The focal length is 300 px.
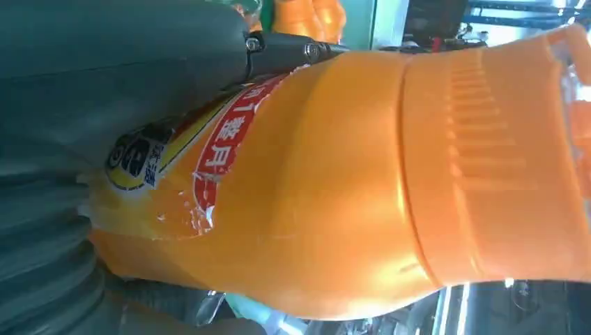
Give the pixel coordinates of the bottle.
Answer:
[335,196]

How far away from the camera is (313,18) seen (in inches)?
16.10
